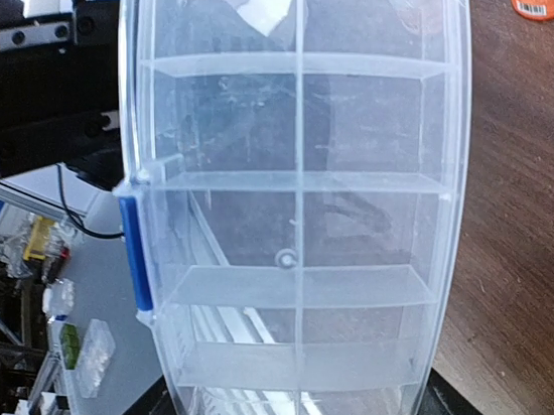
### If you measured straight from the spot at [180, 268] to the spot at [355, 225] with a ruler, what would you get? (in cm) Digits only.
3.7

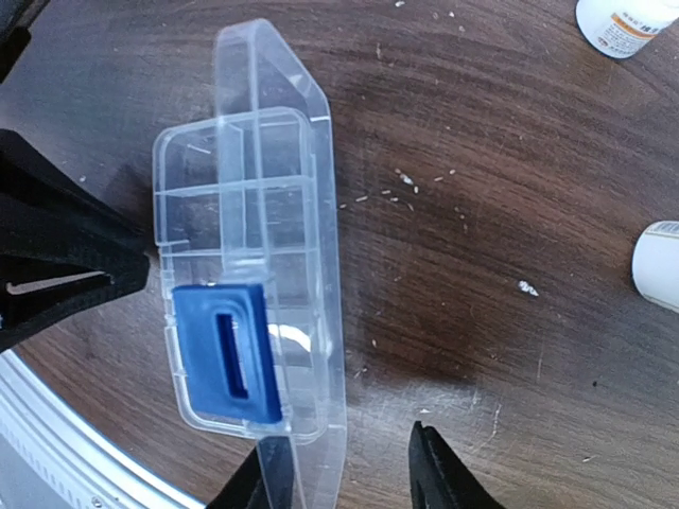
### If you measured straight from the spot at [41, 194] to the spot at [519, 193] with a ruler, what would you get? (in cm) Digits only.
17.8

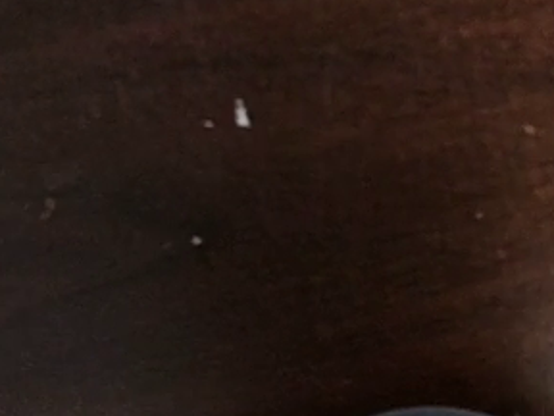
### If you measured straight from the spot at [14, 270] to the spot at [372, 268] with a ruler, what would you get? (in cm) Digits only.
6.6

